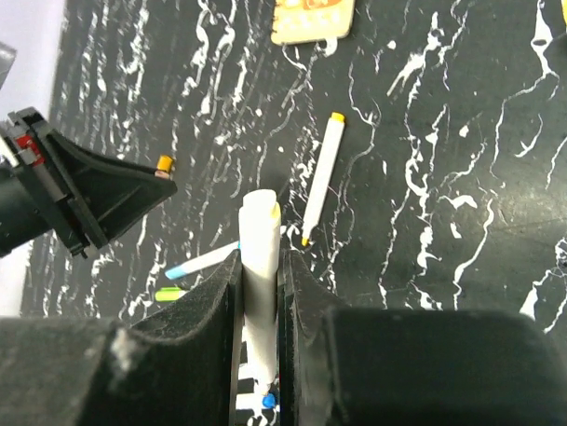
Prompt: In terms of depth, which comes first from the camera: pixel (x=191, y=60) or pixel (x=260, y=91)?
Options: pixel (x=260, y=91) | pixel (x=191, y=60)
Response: pixel (x=260, y=91)

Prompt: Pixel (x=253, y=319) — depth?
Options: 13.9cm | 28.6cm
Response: 13.9cm

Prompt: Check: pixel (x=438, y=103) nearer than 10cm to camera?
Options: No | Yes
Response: No

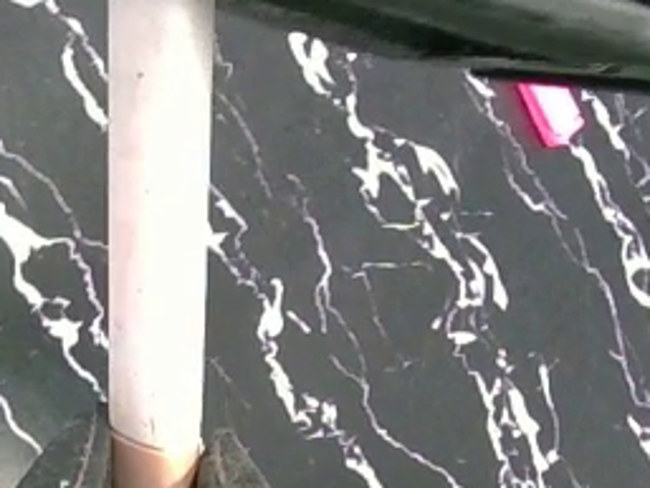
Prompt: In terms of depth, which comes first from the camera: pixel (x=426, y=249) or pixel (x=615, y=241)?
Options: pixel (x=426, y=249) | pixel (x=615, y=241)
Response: pixel (x=426, y=249)

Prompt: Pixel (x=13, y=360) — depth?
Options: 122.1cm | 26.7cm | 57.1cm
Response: 26.7cm

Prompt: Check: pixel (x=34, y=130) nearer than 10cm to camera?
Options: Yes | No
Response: No

